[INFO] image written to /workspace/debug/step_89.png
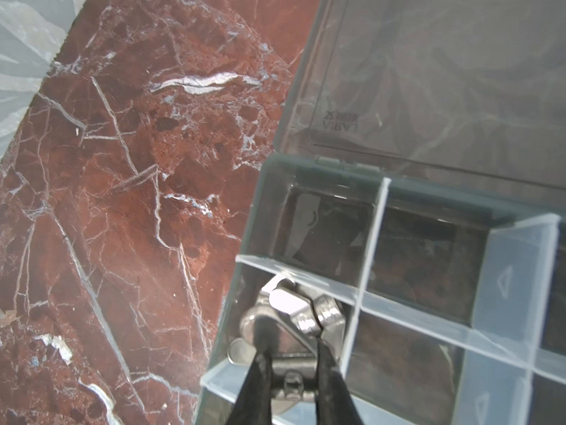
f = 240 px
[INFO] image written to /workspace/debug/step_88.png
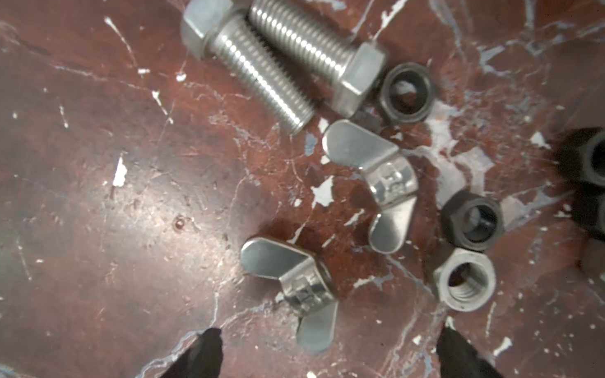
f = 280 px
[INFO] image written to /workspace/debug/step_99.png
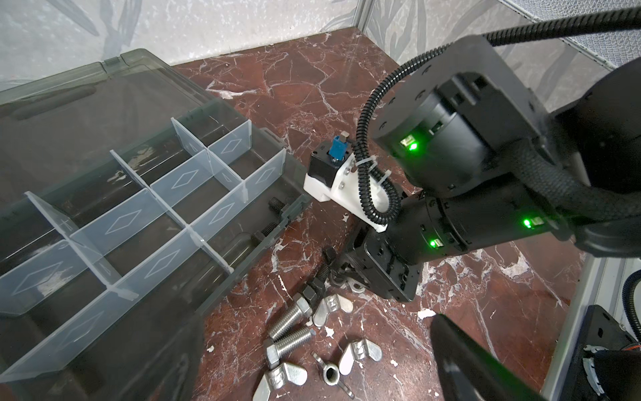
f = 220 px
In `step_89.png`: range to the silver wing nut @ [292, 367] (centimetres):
8.1
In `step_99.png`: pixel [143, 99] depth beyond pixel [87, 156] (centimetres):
6.0
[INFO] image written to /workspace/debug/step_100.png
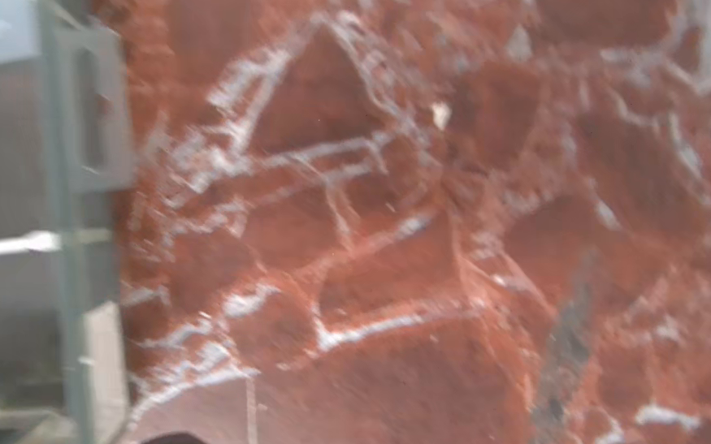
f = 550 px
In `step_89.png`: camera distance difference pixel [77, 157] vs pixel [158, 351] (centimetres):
6.5
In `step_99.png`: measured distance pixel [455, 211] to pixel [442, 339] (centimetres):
9.5
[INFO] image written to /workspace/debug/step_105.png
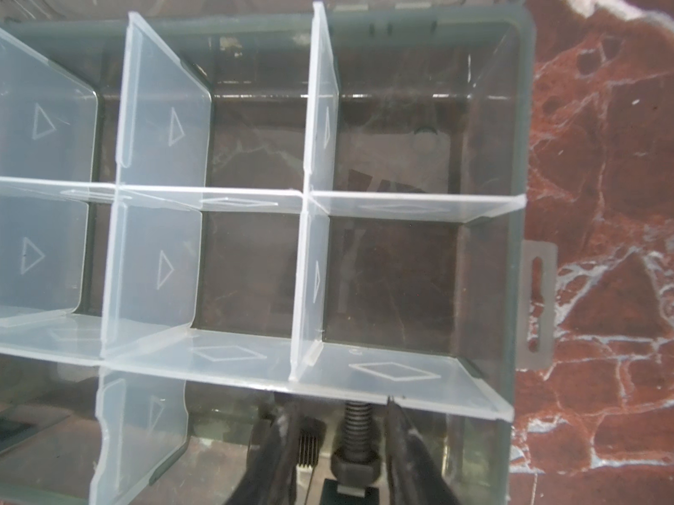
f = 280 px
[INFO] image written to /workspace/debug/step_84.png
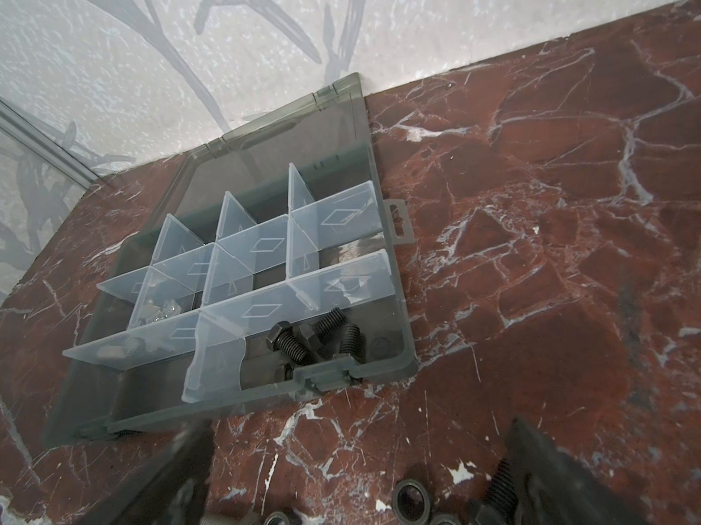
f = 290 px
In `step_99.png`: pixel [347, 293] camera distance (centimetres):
28.6
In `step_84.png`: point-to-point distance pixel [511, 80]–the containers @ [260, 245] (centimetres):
30.8
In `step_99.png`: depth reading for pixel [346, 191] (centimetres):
19.8
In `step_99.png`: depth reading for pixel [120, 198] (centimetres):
27.7
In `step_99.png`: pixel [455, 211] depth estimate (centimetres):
15.6
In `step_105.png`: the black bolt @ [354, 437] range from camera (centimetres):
13.5
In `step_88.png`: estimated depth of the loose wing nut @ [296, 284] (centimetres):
10.8
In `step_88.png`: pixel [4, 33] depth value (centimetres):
11.5
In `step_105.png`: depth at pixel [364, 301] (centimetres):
14.9
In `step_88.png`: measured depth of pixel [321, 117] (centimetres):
11.3
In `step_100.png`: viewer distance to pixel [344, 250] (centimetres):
18.5
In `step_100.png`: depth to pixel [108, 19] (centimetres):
17.6
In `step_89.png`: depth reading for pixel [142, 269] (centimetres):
23.2
